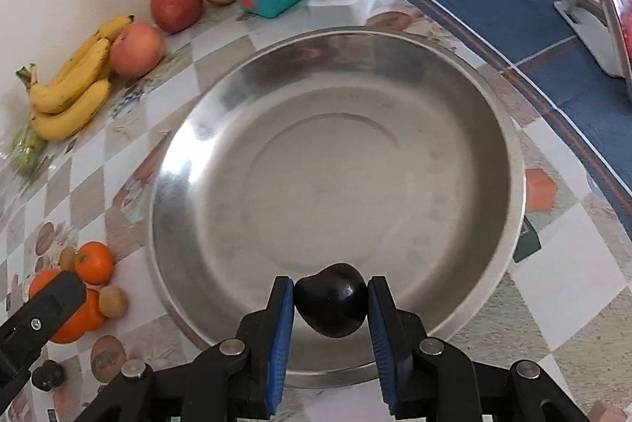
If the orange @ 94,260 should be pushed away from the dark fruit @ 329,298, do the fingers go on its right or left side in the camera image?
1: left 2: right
2: right

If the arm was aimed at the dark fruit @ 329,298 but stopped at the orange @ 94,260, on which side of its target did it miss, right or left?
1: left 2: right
1: left

